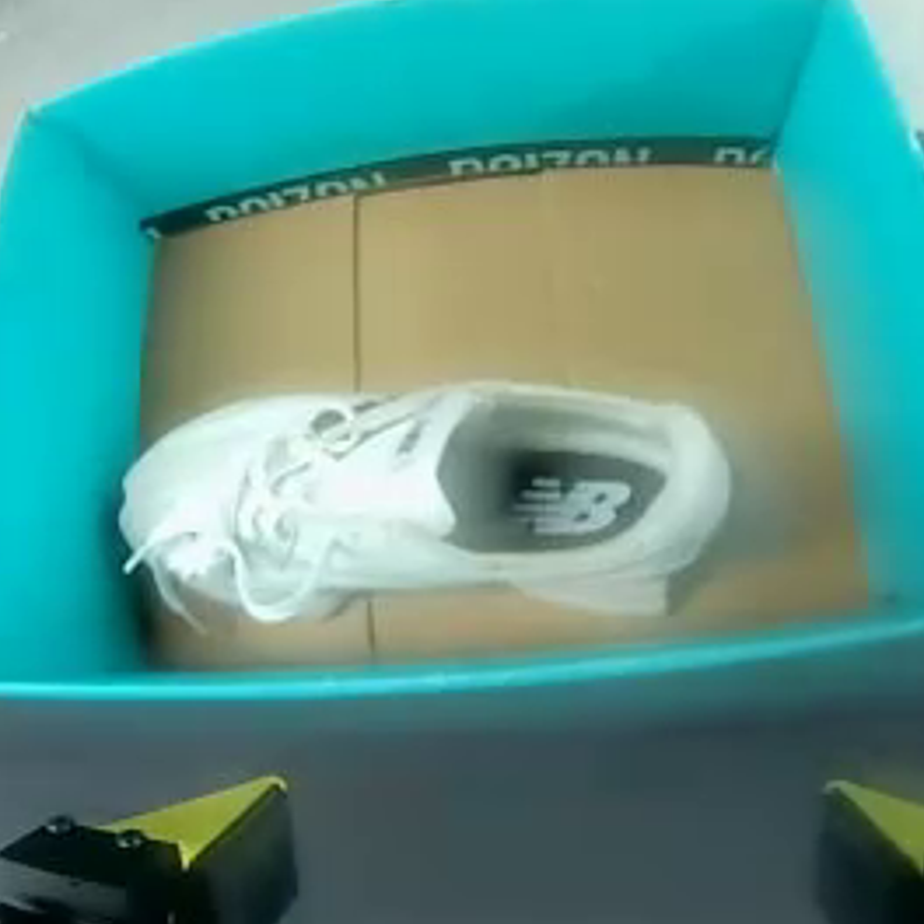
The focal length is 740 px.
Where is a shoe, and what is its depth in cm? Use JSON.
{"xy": [281, 509], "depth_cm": 27.9}
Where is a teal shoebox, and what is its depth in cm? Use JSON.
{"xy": [505, 78], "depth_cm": 31.8}
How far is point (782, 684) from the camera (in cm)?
35.9
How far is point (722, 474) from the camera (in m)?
0.276
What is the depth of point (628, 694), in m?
0.360
